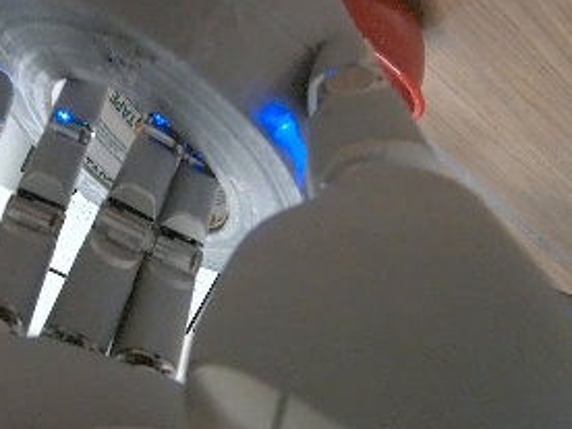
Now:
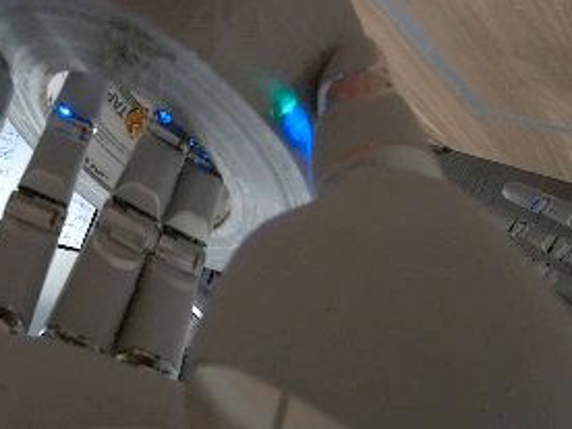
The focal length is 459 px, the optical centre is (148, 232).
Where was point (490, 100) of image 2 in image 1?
[560, 248]
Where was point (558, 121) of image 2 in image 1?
out of view
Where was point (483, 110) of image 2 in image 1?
[560, 256]
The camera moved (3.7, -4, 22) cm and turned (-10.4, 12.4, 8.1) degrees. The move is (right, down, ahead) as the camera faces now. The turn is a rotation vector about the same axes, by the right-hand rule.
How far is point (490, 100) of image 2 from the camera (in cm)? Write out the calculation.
In image 1: (560, 248)
Lens distortion: small, but non-square pixels can throw off triangulation
Estimated depth ≈ 47.9 cm
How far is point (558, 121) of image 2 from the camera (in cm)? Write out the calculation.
In image 1: out of view, so can't triangulate
Estimated depth ≈ 45.2 cm
